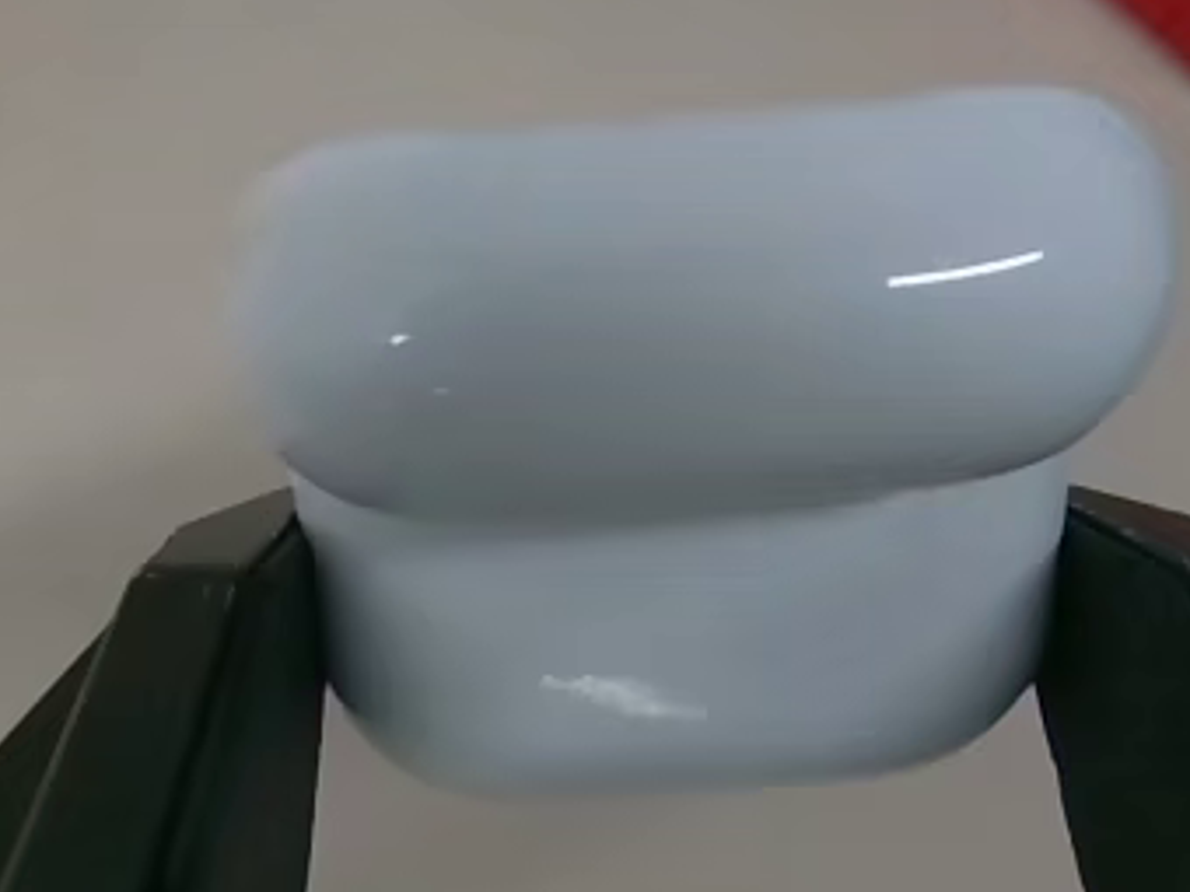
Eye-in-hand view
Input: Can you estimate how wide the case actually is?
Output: 4.5 centimetres
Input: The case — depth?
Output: 7.4 centimetres
